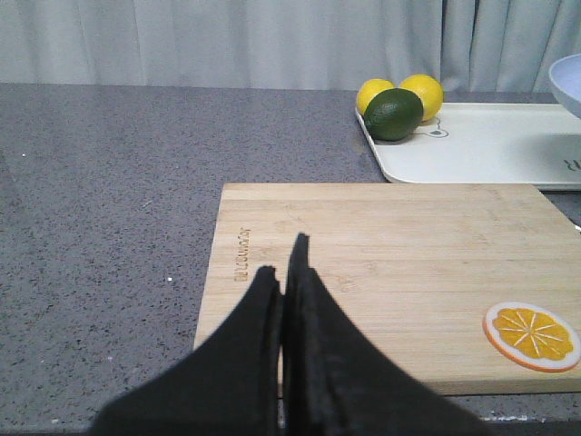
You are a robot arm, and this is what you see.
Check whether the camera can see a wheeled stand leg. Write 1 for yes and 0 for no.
0

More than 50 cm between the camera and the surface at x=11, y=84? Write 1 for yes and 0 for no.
1

